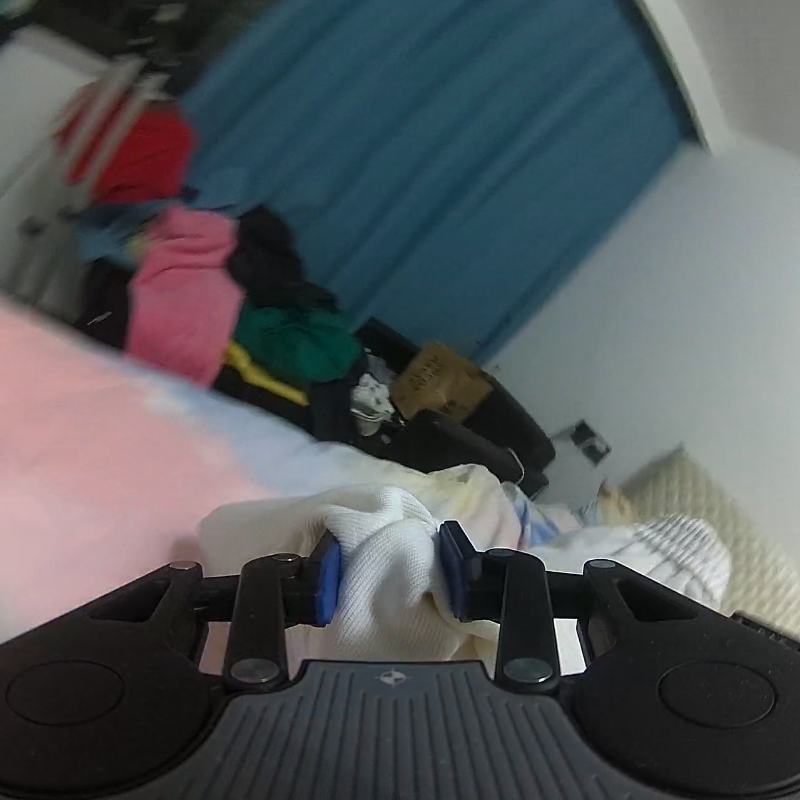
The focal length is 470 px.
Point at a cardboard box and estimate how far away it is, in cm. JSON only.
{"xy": [439, 380], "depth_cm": 170.3}
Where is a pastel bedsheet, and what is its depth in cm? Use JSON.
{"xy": [50, 471], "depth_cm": 31.3}
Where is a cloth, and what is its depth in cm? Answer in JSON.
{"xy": [186, 304], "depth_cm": 110.2}
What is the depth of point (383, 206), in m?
1.596
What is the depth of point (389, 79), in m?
1.311
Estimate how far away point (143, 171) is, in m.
1.007
